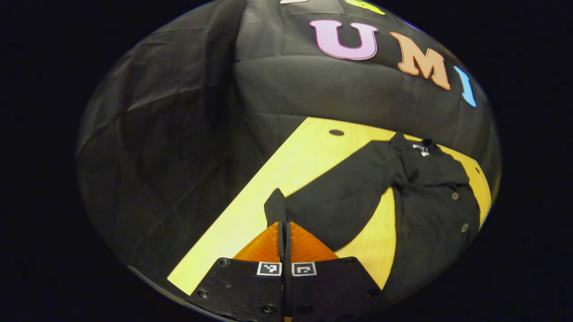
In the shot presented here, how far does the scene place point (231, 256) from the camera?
5.49 inches

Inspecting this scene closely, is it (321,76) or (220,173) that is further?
(220,173)

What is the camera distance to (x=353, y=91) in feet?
1.62

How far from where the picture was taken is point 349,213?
0.19 metres

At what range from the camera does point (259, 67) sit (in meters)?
0.55

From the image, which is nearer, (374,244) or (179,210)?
(374,244)

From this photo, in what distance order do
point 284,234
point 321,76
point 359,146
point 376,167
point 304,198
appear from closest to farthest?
1. point 284,234
2. point 304,198
3. point 376,167
4. point 359,146
5. point 321,76

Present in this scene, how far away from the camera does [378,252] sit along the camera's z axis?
12.5 cm

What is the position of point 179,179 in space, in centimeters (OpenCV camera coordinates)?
(-38.1, 6.7, 39.7)

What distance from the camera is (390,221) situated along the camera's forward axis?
6.62 inches

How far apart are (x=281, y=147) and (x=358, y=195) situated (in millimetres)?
243

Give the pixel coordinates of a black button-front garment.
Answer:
(429, 210)

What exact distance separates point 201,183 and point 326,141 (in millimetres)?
513

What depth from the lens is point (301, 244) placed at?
91 millimetres

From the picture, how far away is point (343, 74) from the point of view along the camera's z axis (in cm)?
46.3

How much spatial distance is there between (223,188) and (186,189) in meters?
0.24

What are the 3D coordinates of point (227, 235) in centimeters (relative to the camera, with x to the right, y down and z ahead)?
(-8.7, 12.2, 17.1)

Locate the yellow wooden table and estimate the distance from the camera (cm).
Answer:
(291, 166), 31.4 cm

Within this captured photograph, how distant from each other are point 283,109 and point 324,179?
54.2 centimetres
